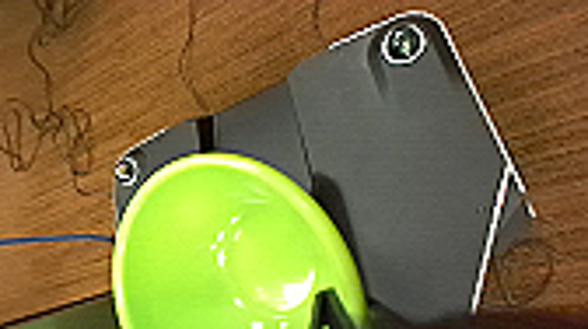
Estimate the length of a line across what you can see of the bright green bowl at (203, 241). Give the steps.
Physical size ≈ 9.7 cm
Opposite edges: (117, 241), (341, 241)
Size in pixels = 341 − 117 = 224 px
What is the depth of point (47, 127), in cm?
111.6
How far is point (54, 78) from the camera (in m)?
1.092
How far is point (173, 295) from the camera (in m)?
0.147
